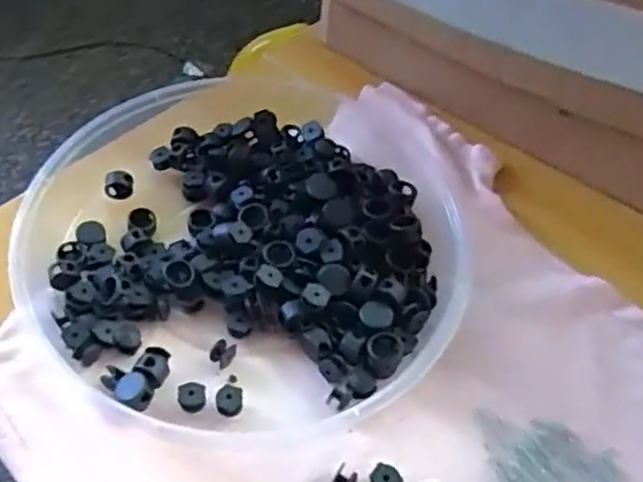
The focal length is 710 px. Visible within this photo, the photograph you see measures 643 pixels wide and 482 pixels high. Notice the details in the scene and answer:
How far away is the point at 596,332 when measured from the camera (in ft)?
1.282

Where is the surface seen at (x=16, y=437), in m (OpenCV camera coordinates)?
(-0.145, 0.094, 0.325)

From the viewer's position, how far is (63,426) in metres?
0.329

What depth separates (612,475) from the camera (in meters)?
0.343

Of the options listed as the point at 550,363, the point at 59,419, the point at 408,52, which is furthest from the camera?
the point at 408,52

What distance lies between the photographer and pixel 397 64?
512mm

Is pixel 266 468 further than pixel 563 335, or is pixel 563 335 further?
pixel 563 335

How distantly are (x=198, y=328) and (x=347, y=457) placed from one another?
104mm

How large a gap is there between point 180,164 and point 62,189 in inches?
3.42

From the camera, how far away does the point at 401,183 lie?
422 millimetres

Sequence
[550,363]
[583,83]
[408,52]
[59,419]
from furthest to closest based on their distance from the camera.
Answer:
[408,52] > [583,83] > [550,363] > [59,419]

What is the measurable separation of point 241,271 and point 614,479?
204 millimetres

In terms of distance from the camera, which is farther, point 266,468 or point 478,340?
point 478,340

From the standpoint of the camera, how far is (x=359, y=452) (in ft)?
1.109

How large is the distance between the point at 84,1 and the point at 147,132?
1062mm

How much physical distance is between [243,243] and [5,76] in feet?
3.499

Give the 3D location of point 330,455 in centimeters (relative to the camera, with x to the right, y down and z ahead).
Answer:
(0.4, 10.1, 33.8)

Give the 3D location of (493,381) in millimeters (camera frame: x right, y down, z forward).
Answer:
(86, 71, 370)

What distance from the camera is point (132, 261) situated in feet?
1.267

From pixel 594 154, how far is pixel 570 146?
0.047ft

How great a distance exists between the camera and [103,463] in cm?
31.9

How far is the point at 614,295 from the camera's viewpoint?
403 mm
